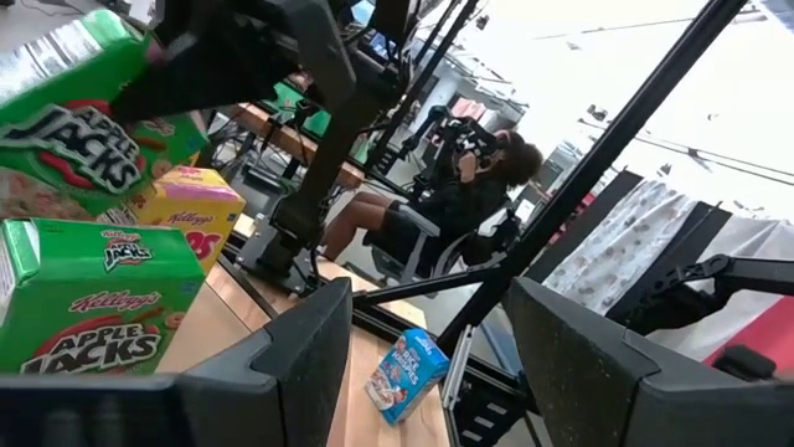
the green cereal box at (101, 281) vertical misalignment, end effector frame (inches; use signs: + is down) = 0.9
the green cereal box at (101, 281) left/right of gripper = left
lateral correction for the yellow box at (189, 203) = left
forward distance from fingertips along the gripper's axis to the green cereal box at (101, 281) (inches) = 2.1
